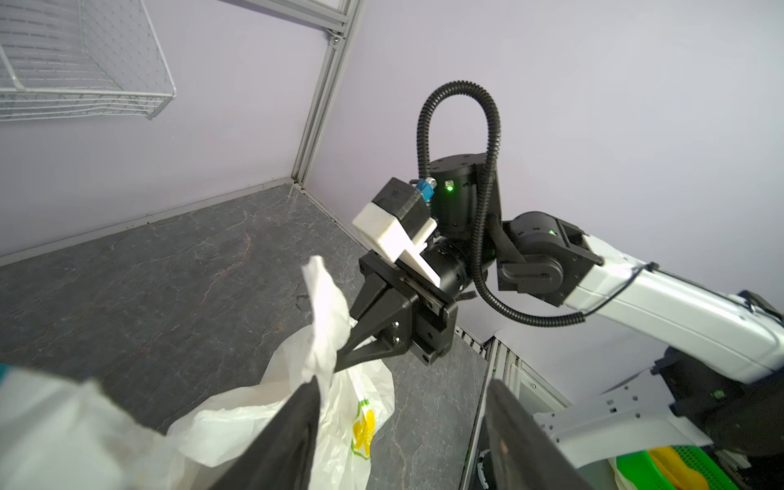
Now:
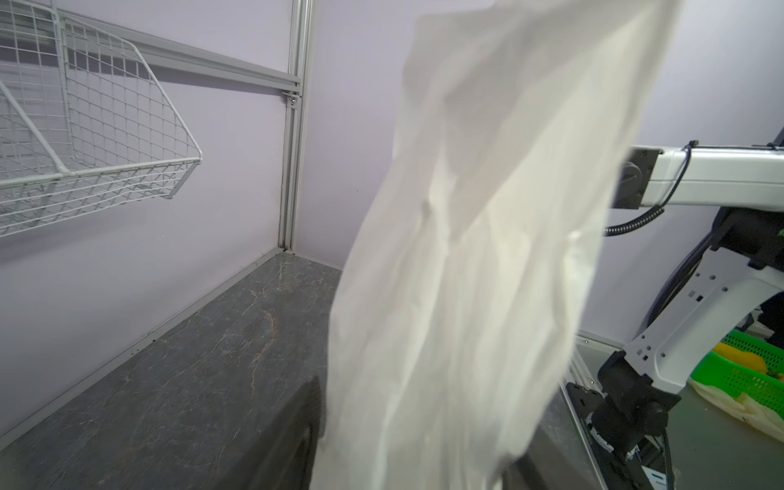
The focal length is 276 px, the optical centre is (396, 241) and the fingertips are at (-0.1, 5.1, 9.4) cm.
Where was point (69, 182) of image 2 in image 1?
[28, 95]
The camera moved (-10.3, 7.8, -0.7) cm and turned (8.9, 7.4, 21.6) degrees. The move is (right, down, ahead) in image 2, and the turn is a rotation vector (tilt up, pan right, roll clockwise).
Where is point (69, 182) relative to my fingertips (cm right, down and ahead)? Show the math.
In image 1: (28, 95)
Lens distortion: small
With the camera's turn undone = (28, 95) rotated by (-8.9, -7.4, -21.6) degrees = (-104, 295)
Disparity in x = -104 - 69 = -173 px
Pixels from centre = -104 - 396 = -500 px
Depth = (focal length · move right - pixels from centre · move ahead) / disparity = (276 · (-10.3) - (-500) · (-0.7)) / (-173) = (-2842.8 - 350) / (-173) = -3192.8 / (-173) = 18.5 cm
Right of the camera ≈ -22.0 cm
Down from the camera ≈ -3.6 cm
From the fingertips = (right, down, depth) - fingertips = (-22.0, -3.6, 18.5) - (-0.1, 5.1, 9.4) = (-21.9, -8.7, 9.1) cm
If I closed now, would that point be between the fingertips? no
